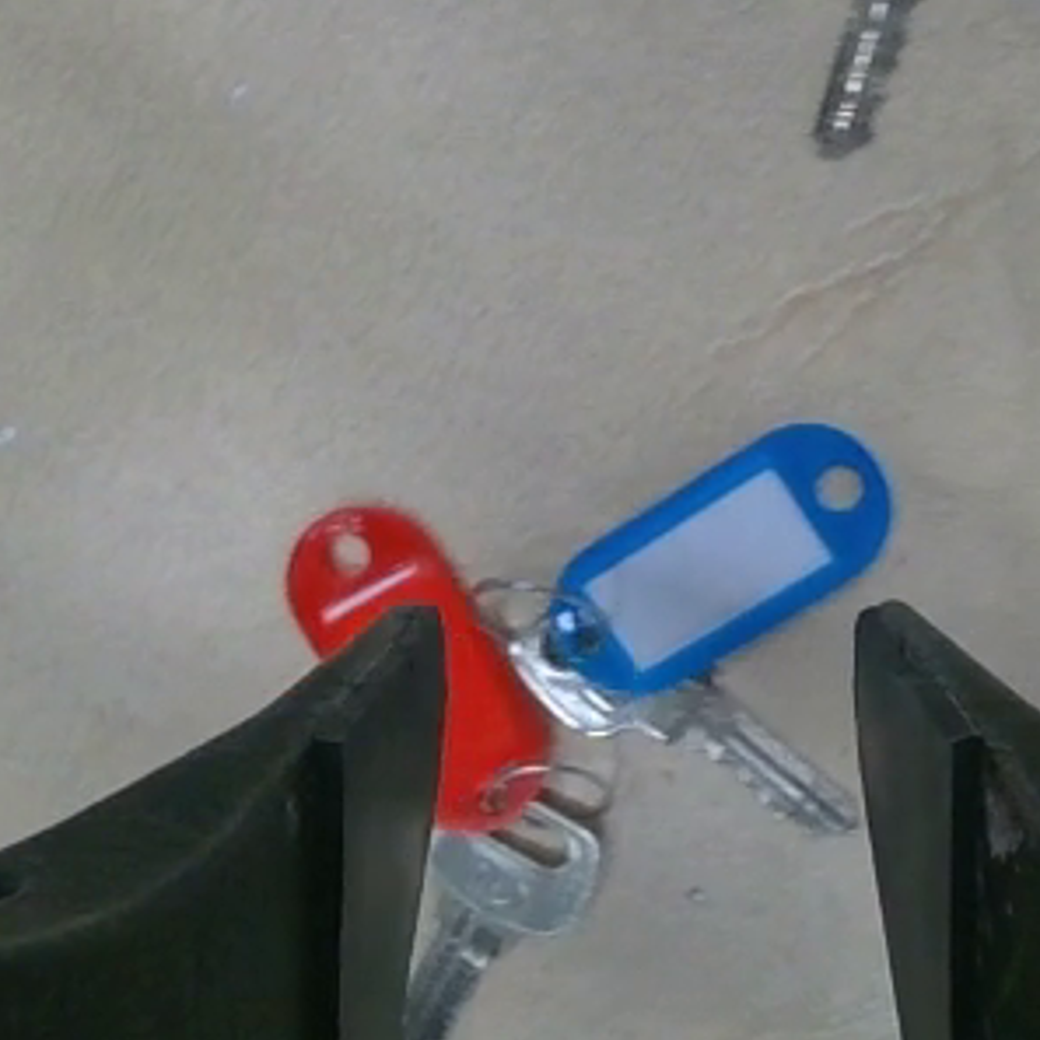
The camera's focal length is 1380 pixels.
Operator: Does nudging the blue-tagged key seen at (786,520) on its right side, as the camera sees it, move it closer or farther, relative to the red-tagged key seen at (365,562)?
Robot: closer
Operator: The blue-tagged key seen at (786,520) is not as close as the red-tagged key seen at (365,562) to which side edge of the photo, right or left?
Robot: left
